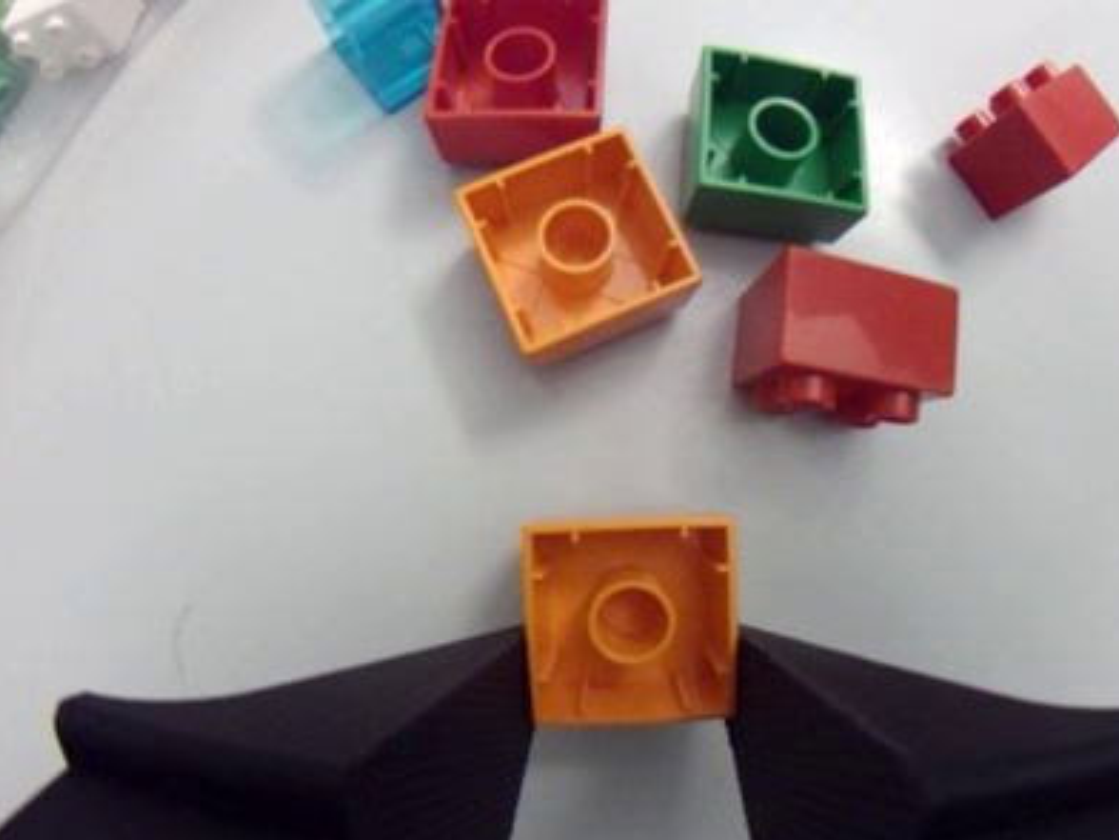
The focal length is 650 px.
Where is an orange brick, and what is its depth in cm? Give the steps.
Position in the image: (632, 618)
Opposite edges: (626, 520), (633, 722)
Size in pixels = √((633 − 626)² + (722 − 520)²) = 202 px
Real size ≈ 3.2 cm
Distance from the camera = focal length × real size / size in pixels = 650 × 3.2 / 202 = 10.3 cm
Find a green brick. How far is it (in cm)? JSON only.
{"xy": [775, 141], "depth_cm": 11.3}
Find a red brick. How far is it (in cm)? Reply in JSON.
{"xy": [846, 327], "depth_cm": 9.5}
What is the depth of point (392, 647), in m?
0.12
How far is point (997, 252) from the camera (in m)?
0.13
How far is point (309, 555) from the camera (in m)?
0.12
